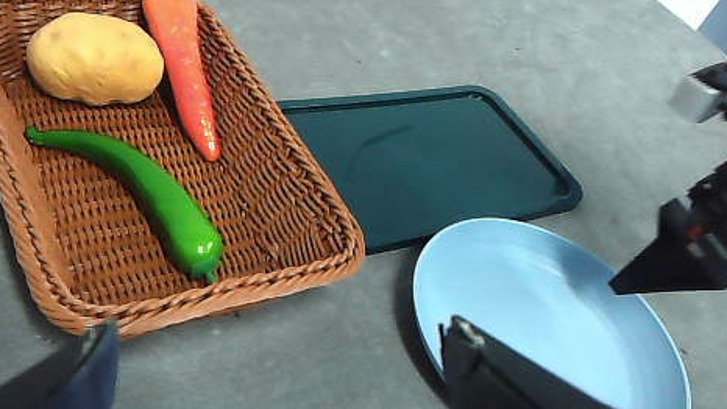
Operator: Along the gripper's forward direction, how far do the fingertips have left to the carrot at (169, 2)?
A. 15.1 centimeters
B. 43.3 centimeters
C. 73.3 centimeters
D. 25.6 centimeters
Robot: B. 43.3 centimeters
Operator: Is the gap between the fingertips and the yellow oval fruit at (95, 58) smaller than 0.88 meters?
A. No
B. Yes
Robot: B. Yes
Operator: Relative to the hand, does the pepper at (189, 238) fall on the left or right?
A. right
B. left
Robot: B. left
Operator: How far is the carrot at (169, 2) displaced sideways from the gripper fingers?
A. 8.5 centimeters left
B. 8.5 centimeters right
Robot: A. 8.5 centimeters left
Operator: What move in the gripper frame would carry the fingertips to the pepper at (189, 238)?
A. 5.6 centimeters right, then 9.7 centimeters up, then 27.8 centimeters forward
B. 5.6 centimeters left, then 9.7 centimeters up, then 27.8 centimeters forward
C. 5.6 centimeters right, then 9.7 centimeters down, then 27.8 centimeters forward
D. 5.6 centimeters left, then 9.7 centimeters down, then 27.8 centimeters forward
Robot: D. 5.6 centimeters left, then 9.7 centimeters down, then 27.8 centimeters forward
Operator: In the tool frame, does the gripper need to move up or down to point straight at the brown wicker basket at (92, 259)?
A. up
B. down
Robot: B. down
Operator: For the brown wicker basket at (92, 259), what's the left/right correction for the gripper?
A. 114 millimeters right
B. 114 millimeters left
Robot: B. 114 millimeters left
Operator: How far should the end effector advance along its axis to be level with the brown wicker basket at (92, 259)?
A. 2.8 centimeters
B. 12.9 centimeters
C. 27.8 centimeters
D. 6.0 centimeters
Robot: C. 27.8 centimeters
